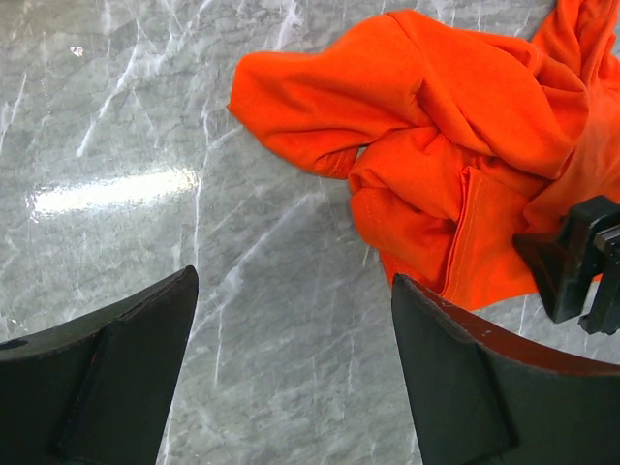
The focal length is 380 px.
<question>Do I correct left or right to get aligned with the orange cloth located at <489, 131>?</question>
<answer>The answer is right.</answer>
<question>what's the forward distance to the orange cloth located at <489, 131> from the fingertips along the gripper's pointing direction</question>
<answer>14.0 centimetres in the pointing direction.</answer>
